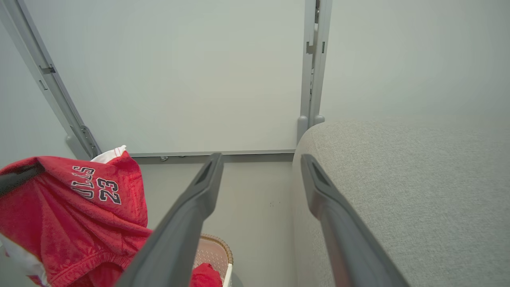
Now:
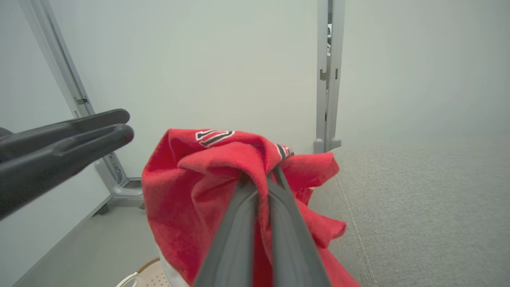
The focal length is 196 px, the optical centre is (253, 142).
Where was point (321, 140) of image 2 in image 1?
[305, 117]
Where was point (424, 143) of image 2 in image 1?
[404, 119]
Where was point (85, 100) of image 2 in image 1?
[51, 69]
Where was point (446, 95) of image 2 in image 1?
[430, 74]
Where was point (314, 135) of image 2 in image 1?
[299, 112]
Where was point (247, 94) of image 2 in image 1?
[230, 66]
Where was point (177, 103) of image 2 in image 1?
[154, 74]
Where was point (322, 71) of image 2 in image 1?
[309, 43]
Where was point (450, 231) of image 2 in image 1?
[425, 201]
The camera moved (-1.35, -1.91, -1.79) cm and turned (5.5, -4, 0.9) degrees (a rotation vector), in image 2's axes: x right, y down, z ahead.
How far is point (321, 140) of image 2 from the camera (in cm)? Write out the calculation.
In image 1: (305, 117)
Lens distortion: small
Without the rotation = (305, 117) rotated by (-5.5, 4, -0.9) degrees = (319, 135)
Disparity in y = 135 - 140 = -5 px, too small to triangulate
Depth by eye ~ 78.1 cm
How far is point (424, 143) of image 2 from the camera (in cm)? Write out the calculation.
In image 1: (404, 119)
Lens distortion: small
Without the rotation = (404, 119) rotated by (-5.5, 4, -0.9) degrees = (426, 135)
Disparity in y = 135 - 143 = -8 px, too small to triangulate
Depth by eye ~ 42.9 cm
